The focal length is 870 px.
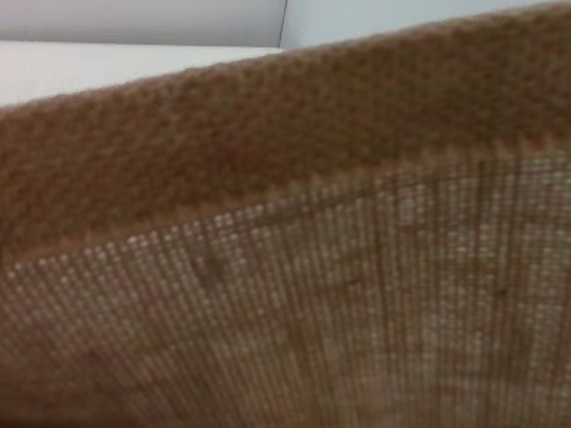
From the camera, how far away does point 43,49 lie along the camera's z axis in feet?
2.296

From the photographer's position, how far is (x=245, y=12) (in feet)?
2.629

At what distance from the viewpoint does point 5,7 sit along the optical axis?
2.315ft

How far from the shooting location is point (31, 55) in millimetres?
685

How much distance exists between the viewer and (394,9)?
2.039ft

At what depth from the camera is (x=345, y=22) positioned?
69.3 centimetres

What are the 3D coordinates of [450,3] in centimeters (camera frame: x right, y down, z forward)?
(10.6, -13.5, 55.5)

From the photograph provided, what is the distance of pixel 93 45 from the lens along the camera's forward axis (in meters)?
0.729

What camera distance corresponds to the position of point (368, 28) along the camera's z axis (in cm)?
65.9

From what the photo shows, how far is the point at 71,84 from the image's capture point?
0.643 m
